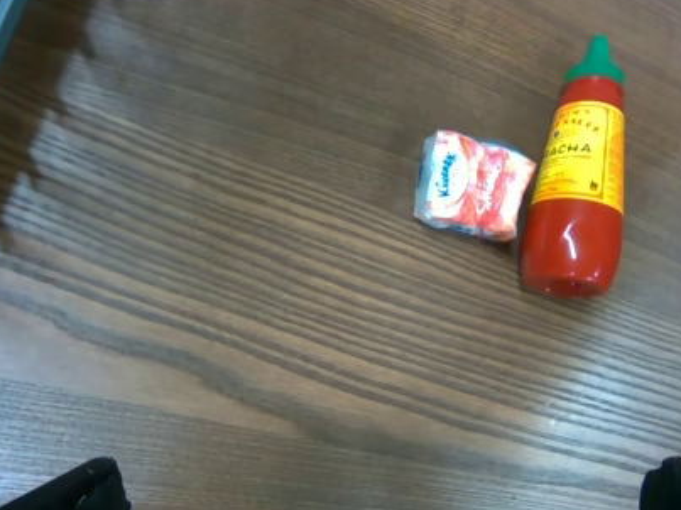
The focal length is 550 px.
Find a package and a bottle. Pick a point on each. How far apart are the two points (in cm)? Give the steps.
Package: at (477, 173), depth ≈ 33.5 cm
Bottle: at (570, 250), depth ≈ 33.5 cm
Difference in the image plane ≈ 7.4 cm
Depth difference = 33.5 - 33.5 = 0.0 cm
Distance = √(difference in the image plane² + depth difference²) = √(7.4² + 0.0²) = 7.4 cm
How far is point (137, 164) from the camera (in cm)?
30.3
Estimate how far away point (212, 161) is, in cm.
31.5
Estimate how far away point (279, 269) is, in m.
0.33
